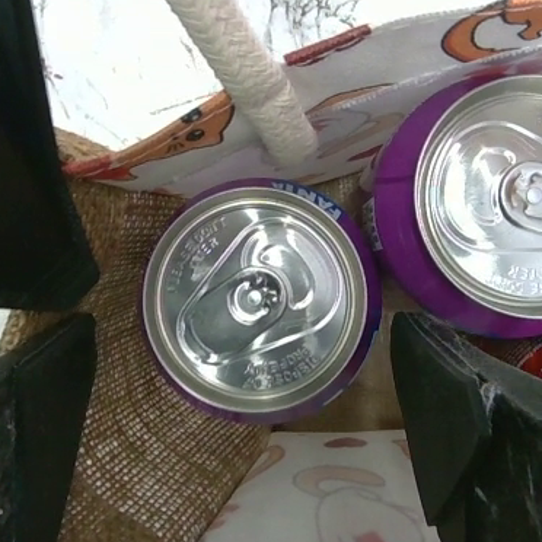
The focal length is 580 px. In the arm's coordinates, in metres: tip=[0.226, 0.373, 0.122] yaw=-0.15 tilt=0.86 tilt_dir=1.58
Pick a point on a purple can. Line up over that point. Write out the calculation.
Purple can: pixel (264, 303)
Going straight down, the gripper lands at: (243, 322)
Offset right in the image ≈ 0.007 m
Offset up in the image ≈ 0.006 m
Image right, in the arm's axes = (cos(yaw), sin(yaw)) = (cos(-0.15), sin(-0.15)) = (0.989, -0.149)
Image up, in the arm's axes = (-sin(yaw), cos(yaw)) = (0.149, 0.989)
Move = offset right · image right + offset up · image up = 0.007 · (0.989, -0.149) + 0.006 · (0.149, 0.989) = (0.008, 0.005) m
Goal = tip + move = (0.226, 0.373) + (0.008, 0.005) = (0.234, 0.378) m
Length of the move = √(0.008² + 0.005²) = 0.009 m
Lined up already (within 0.02 m)? 0.009 < 0.02, so yes
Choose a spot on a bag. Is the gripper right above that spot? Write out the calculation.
Bag: pixel (158, 468)
Going straight down, the gripper lands at: (243, 322)
Offset right in the image ≈ -0.026 m
Offset up in the image ≈ -0.041 m
Image right, in the arm's axes = (cos(yaw), sin(yaw)) = (cos(-0.15), sin(-0.15)) = (0.989, -0.149)
Image up, in the arm's axes = (-sin(yaw), cos(yaw)) = (0.149, 0.989)
Move = offset right · image right + offset up · image up = -0.026 · (0.989, -0.149) + (-0.041) · (0.149, 0.989) = (-0.032, -0.037) m
Goal = tip + move = (0.226, 0.373) + (-0.032, -0.037) = (0.194, 0.336) m
Length of the move = √((-0.032)² + (-0.037)²) = 0.049 m
Lined up (within 0.02 m)? 0.049 ≥ 0.02, so no
